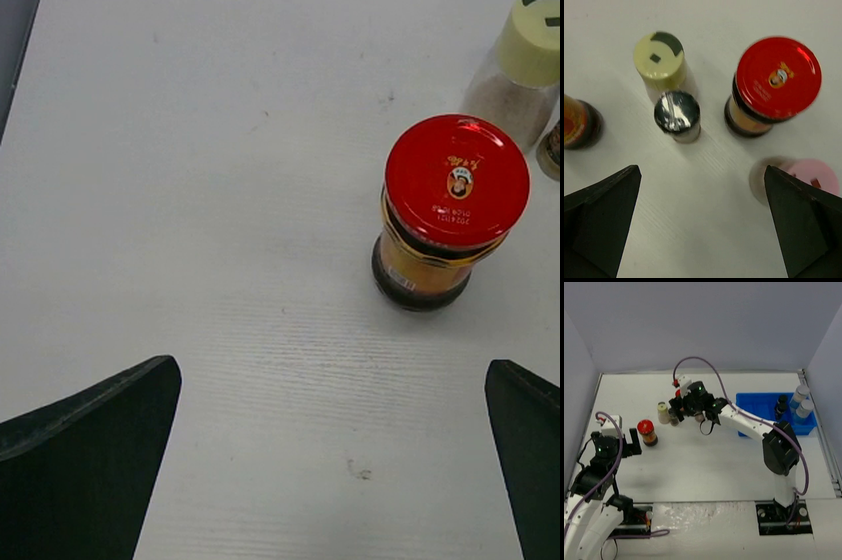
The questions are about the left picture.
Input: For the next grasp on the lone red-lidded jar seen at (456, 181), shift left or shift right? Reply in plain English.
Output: Confirmed: right.
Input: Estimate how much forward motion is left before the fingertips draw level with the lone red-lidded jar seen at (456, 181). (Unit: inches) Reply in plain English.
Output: 4.1 in.
